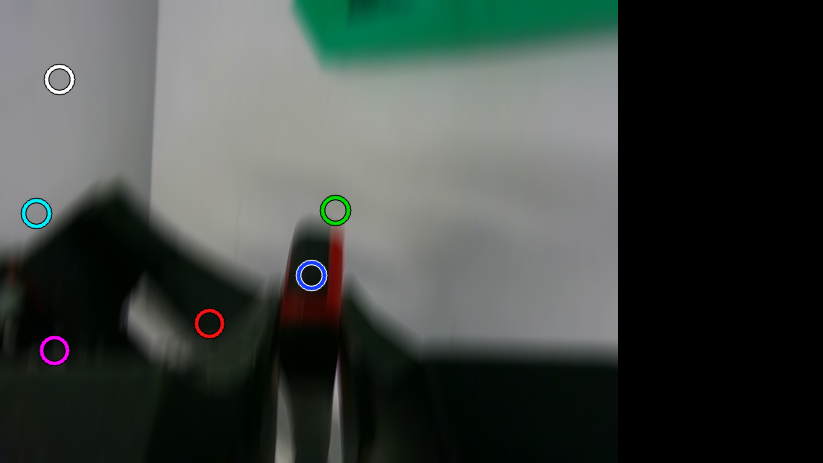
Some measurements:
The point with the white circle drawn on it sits 0.60 m from the camera.
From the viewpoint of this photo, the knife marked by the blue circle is 0.11 m away.
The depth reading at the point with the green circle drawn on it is 0.34 m.
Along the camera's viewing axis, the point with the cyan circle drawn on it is 0.62 m out.
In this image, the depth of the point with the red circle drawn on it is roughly 0.21 m.
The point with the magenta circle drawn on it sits 0.17 m from the camera.
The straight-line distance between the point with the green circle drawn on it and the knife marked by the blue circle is 0.23 m.
